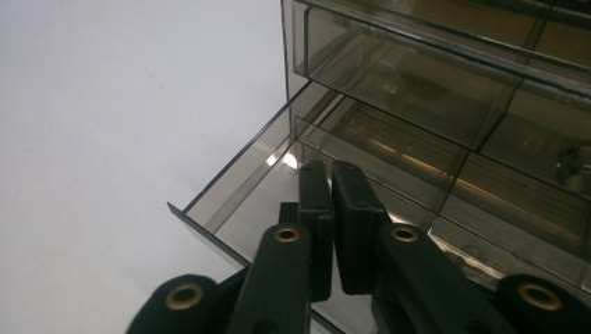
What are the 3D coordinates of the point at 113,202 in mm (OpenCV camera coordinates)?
(-106, 21, 177)

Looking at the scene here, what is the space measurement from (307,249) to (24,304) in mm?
162

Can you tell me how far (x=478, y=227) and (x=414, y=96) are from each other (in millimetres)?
102

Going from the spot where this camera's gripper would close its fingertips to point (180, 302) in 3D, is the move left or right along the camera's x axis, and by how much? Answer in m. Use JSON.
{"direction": "left", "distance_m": 0.029}

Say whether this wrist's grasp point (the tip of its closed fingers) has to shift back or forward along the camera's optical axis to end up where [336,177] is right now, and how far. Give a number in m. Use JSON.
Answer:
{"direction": "back", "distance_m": 0.020}

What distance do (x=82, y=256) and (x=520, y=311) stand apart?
18.5 cm

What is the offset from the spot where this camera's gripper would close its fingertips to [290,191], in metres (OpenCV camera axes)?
(-0.011, 0.008, 0.066)

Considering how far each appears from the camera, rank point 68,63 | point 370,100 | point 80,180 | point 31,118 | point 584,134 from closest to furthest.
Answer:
point 584,134
point 370,100
point 80,180
point 31,118
point 68,63

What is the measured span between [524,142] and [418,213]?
0.287 ft

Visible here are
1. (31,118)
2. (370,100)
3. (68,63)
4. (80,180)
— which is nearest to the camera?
(370,100)

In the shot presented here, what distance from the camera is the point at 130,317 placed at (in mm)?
140

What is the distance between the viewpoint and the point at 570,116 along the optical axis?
0.262 feet

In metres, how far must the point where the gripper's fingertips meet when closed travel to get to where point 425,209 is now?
0.09

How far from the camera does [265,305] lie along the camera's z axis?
0.166 ft

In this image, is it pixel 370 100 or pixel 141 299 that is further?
pixel 141 299

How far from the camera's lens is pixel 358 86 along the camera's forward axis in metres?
0.12

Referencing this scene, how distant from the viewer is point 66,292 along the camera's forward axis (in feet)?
0.48

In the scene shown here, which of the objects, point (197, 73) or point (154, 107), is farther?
point (197, 73)

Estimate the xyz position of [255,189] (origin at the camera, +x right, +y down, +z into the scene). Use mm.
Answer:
(-23, 14, 179)

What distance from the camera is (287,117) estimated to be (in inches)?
5.30

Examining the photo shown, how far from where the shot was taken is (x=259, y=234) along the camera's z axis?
0.535 ft

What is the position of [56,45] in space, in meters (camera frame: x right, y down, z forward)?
(-0.221, -0.113, 0.278)

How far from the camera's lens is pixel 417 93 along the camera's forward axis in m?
0.10

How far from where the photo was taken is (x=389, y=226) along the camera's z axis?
0.232 ft

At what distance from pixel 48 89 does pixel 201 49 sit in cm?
12.5

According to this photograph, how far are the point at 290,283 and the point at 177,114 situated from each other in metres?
0.19

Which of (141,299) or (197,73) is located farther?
(197,73)
